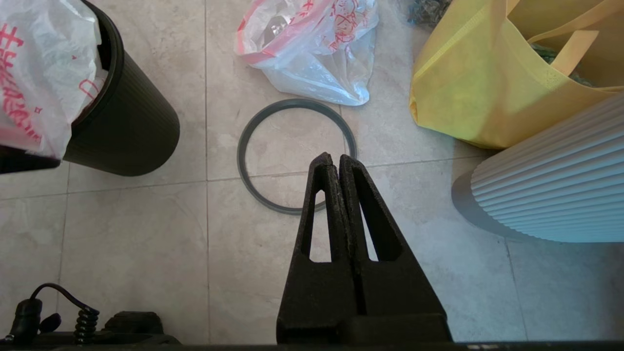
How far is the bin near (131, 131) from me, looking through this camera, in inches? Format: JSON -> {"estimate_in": 22}
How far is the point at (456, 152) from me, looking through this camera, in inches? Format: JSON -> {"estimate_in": 27}
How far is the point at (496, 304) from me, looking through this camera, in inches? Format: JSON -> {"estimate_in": 24}
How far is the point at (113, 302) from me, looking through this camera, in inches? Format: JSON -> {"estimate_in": 25}
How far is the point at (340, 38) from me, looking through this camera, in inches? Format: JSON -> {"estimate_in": 24}
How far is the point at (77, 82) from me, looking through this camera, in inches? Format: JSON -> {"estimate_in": 16}
